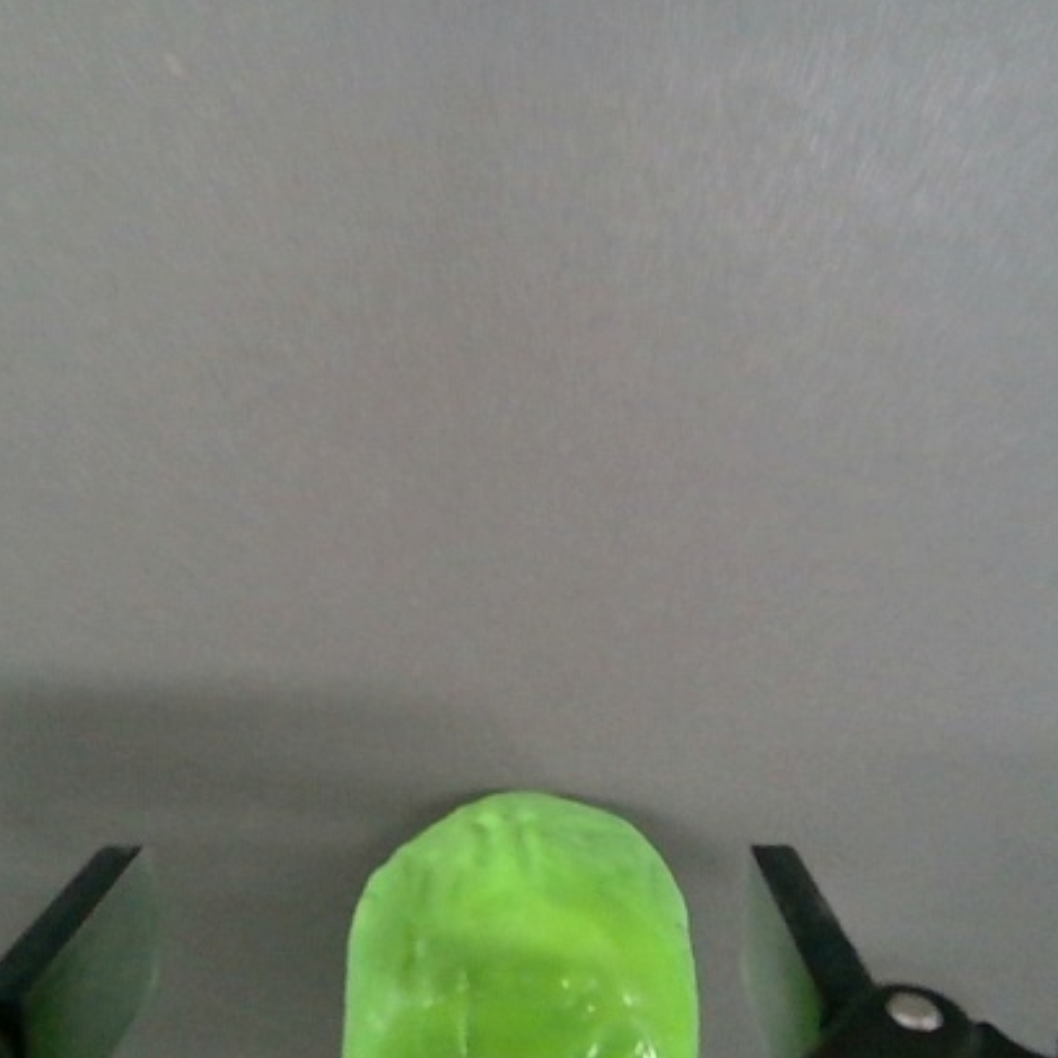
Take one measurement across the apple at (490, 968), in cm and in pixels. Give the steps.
Physical span ≈ 6.6 cm
Endpoints: (346, 968), (693, 968)
Span in the image = 693 − 346 = 347 px
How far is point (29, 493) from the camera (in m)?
0.234
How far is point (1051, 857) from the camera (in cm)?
23.7
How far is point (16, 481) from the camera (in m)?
0.234
